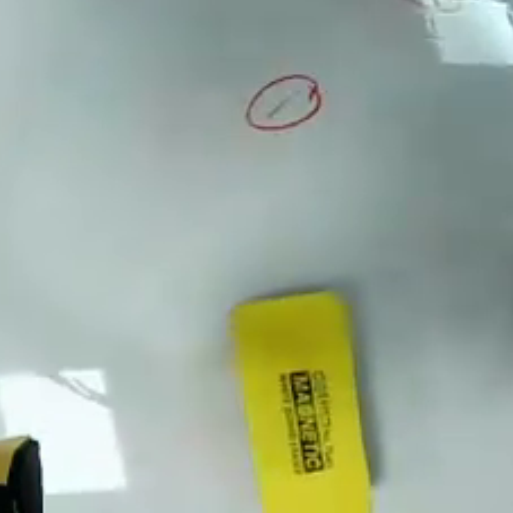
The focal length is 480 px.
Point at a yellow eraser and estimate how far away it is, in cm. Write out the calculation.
Location: (294, 340)
Edges: (249, 423), (358, 406)
Apparent size = sqrt((358 - 249)^2 + (423 - 406)^2) = 110 px
Physical size: about 4.7 cm
Depth = focal length * physical size / apparent size = 480 * 4.7 / 110 = 20.5 cm
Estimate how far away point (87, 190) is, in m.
0.22
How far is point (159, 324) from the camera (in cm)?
21.4
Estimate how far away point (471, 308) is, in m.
0.24
